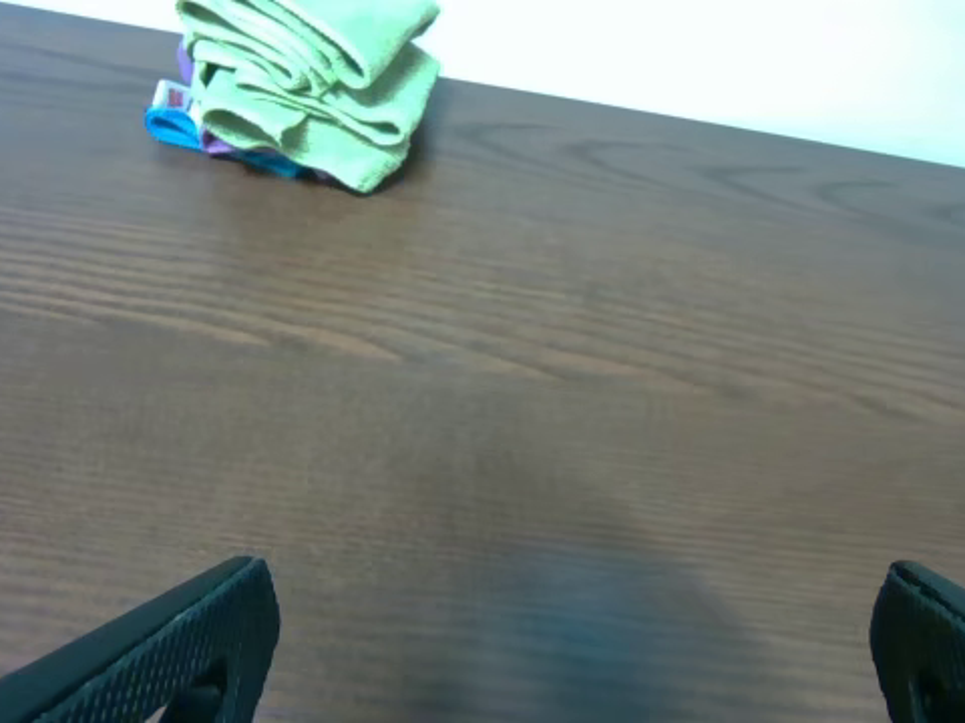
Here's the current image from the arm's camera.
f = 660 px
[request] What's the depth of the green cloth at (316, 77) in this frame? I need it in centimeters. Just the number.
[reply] 36.2
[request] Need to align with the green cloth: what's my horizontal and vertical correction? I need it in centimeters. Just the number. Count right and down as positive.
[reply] [-14.2, -5.6]
